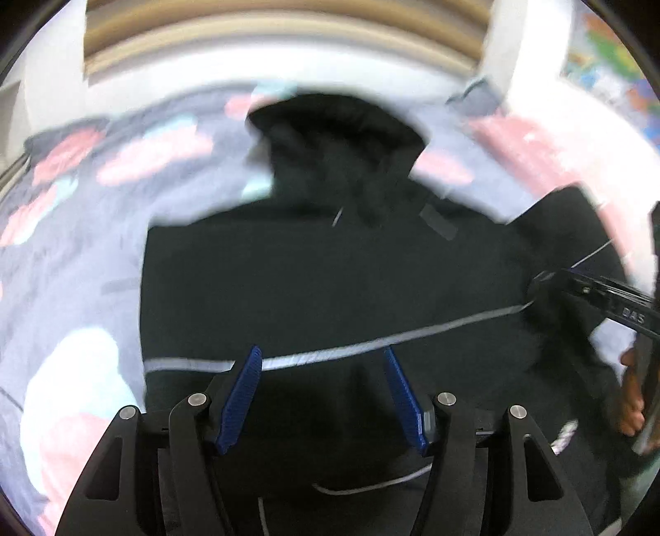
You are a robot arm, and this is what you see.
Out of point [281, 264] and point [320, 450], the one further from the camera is point [281, 264].
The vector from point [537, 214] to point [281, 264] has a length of 39.7 cm.
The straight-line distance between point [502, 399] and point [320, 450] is 14.5 cm.
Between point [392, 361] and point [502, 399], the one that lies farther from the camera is point [502, 399].
